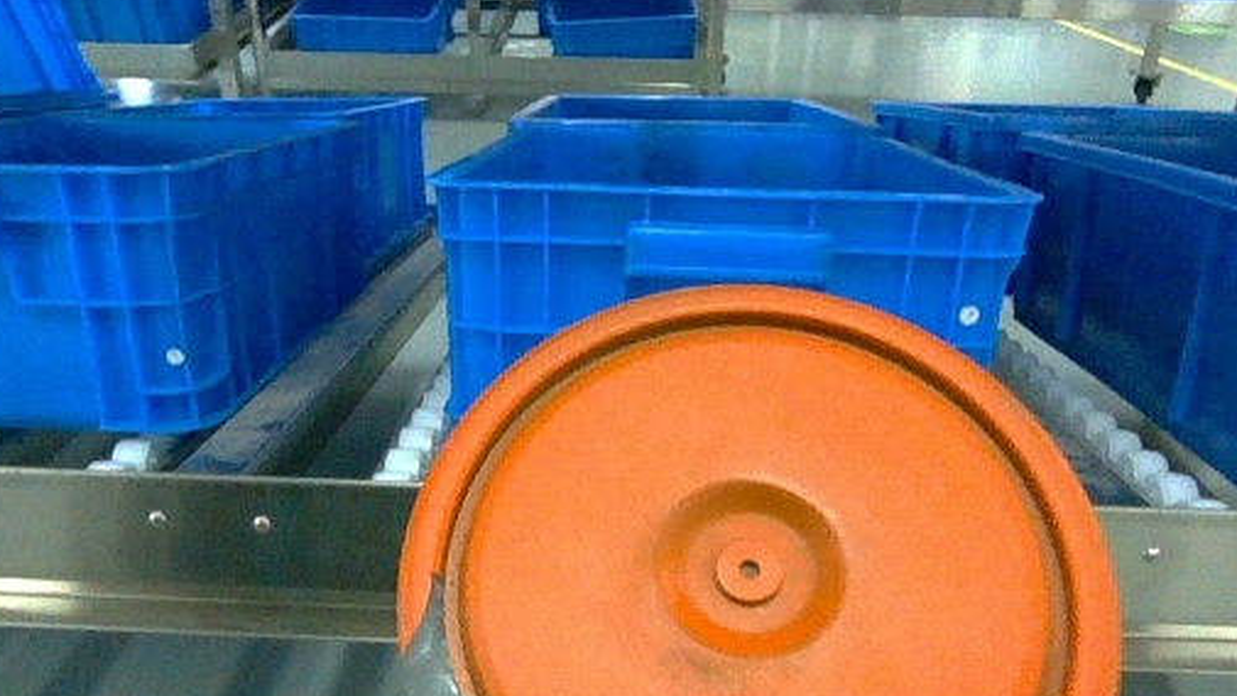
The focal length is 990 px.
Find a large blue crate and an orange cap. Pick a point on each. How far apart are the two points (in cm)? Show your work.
Large blue crate: at (567, 221), depth ≈ 51.9 cm
Orange cap: at (770, 572), depth ≈ 6.7 cm
Difference in the image plane ≈ 13.2 cm
Depth difference = 51.9 - 6.7 = 45.2 cm
Straight-line distance = sqrt(difference in the image plane^2 + depth difference^2) = sqrt(13.2^2 + 45.2^2) = 47.1 cm
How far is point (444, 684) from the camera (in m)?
0.068
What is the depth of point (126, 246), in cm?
56.1
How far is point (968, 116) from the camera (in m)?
0.941
